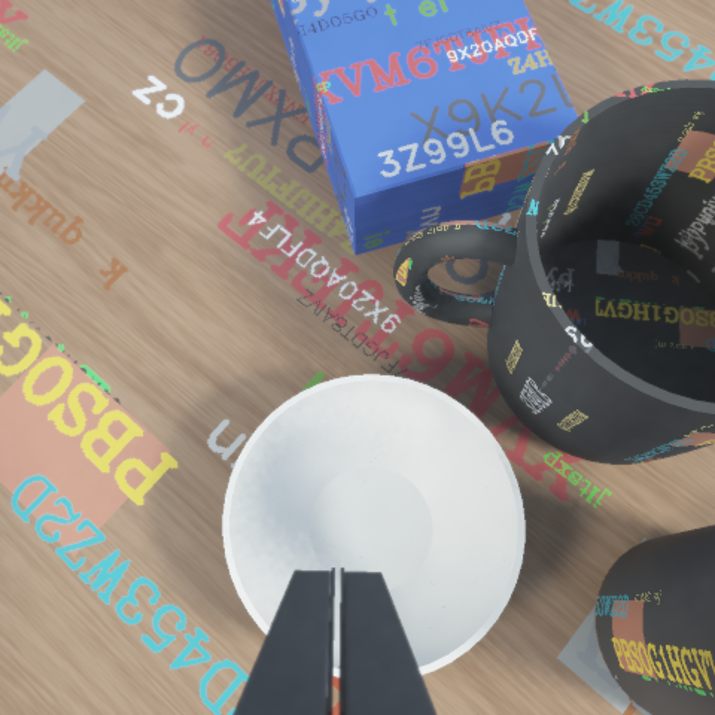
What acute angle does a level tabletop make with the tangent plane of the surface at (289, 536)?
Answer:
40 degrees
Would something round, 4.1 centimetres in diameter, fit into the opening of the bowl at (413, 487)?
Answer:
yep
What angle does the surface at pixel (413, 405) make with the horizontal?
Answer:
59 degrees
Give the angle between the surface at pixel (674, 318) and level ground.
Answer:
0 degrees
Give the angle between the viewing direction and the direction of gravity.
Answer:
18 degrees
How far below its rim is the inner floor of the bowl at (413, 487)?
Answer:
2.6 centimetres
